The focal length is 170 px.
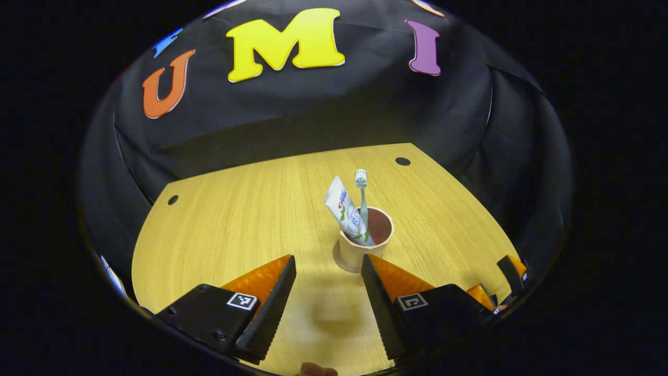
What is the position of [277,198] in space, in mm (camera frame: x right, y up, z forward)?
(-119, -15, 350)

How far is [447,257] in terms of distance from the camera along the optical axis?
0.22 meters

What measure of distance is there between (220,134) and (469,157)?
0.93 m

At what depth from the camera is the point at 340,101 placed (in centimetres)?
35.5

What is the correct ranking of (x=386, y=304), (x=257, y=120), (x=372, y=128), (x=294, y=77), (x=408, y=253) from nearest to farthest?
(x=386, y=304) → (x=408, y=253) → (x=294, y=77) → (x=257, y=120) → (x=372, y=128)

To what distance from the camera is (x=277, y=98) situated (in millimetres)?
317

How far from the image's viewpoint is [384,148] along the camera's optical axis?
49.8cm

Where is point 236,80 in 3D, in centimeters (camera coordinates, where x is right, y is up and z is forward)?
(-22.2, 29.1, 25.0)

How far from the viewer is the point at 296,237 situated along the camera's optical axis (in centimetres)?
27.5

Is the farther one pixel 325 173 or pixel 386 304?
pixel 325 173

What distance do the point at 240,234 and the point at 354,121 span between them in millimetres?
407

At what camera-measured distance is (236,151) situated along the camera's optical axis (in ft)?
1.28

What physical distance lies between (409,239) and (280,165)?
38.0 centimetres

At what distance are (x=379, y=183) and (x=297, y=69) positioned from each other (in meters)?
0.36

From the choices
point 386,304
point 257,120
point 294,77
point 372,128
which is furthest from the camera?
point 372,128

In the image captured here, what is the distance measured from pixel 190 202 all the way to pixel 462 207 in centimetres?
70.1

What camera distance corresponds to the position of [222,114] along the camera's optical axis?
0.985ft

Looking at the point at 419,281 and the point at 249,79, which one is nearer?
the point at 419,281

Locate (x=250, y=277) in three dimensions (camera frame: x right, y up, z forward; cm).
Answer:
(-5.6, -6.5, 8.9)

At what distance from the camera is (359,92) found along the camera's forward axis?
1.128 feet

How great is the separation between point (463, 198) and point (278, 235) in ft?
1.42

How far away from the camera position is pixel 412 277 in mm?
86
